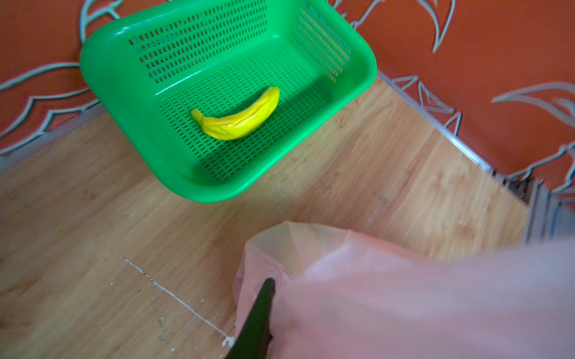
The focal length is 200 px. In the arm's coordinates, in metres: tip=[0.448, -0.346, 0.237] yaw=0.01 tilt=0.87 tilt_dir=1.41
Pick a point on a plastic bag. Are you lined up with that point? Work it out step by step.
Plastic bag: pixel (336, 313)
Spot straight below the gripper: (261, 270)
Gap right in the image ~ 0.034 m
Gap up in the image ~ -0.015 m
Image right, in the arm's axes = (cos(yaw), sin(yaw)) = (cos(0.01), sin(0.01)) = (1.000, 0.010)
Image up, in the arm's axes = (-sin(yaw), cos(yaw)) = (-0.010, 1.000)
Move = gap right * image right + gap up * image up = 0.034 * (1.000, 0.010) + (-0.015) * (-0.010, 1.000) = (0.034, -0.015) m
Goal = tip + move = (0.448, -0.346) + (0.034, -0.015) = (0.482, -0.361) m
Length of the move = sqrt(0.034**2 + (-0.015)**2) = 0.037 m
Lined up (within 0.02 m)? 0.037 >= 0.02, so no
